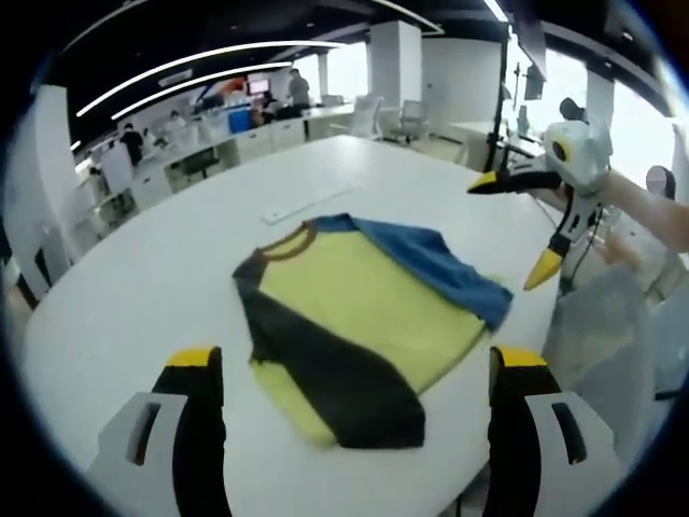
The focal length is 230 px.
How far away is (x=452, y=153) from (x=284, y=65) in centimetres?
621.9

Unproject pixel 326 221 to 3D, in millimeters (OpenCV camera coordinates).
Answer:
(-58, -70, 482)

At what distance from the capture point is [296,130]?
2.216 meters

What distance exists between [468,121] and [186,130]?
190.58 inches

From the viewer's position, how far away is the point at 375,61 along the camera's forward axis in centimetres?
327.2

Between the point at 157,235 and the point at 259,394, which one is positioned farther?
the point at 157,235

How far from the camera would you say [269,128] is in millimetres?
2001

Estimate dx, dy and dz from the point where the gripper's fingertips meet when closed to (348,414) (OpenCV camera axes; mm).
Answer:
(-3, 112, 67)

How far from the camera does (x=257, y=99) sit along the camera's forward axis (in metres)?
3.901

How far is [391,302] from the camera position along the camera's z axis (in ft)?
1.055

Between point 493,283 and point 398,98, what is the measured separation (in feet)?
14.051

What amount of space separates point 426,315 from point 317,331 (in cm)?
15.0

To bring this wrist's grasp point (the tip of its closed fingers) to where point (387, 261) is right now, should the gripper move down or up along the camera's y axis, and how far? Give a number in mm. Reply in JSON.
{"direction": "up", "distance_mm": 38}

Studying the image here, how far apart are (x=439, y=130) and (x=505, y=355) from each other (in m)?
5.462

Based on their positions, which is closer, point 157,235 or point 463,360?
point 463,360

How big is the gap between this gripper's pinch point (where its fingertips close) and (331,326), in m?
0.178

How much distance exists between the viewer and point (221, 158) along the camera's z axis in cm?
243.1

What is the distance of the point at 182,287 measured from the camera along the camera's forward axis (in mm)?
349

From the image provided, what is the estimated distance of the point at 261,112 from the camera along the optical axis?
1.966 metres

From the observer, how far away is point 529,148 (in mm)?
679

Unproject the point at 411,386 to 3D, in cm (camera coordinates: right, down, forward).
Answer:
(6.4, 14.7, 21.9)

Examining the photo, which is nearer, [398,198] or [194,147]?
[398,198]

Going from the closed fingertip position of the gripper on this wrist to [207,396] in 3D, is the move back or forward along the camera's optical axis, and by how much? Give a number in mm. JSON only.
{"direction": "back", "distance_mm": 63}

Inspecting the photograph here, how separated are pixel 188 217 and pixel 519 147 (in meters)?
1.180

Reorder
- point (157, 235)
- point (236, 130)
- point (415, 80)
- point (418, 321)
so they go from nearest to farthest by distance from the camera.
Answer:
point (418, 321) < point (157, 235) < point (236, 130) < point (415, 80)

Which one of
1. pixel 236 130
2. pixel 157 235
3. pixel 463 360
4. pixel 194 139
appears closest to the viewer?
pixel 463 360

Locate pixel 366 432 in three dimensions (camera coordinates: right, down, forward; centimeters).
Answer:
(1.3, 17.8, 17.8)
